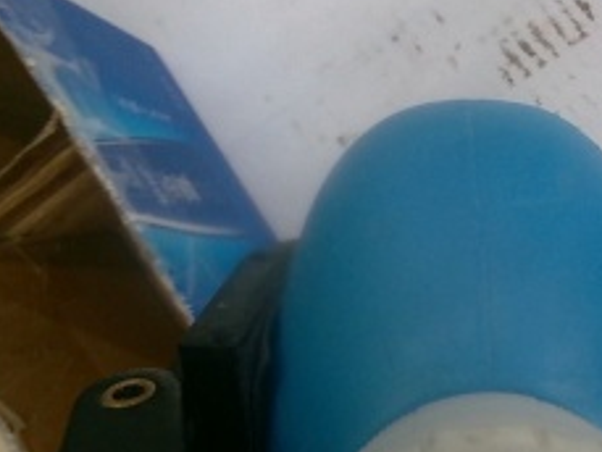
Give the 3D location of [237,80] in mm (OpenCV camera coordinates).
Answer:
(-41, -99, 403)

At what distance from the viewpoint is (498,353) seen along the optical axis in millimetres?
64

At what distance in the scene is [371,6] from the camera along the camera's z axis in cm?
38.0

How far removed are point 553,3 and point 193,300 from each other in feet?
0.958

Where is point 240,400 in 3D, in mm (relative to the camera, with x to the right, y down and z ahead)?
(-7, 22, 74)

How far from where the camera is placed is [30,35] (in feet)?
0.866

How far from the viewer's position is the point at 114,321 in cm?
36.0

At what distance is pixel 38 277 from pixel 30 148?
0.334ft

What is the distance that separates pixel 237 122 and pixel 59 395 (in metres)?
0.202

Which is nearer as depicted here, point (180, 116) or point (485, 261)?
point (485, 261)

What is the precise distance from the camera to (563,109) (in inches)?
13.84

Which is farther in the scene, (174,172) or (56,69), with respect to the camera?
(174,172)

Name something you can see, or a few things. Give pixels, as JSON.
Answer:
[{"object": "bottle", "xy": [490, 308]}]

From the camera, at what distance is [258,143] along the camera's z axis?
401 millimetres

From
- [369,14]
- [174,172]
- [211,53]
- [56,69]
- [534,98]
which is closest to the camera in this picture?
[56,69]

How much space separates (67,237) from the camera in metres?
0.364

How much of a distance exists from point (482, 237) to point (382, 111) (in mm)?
318

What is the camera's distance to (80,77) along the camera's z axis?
28.1 cm
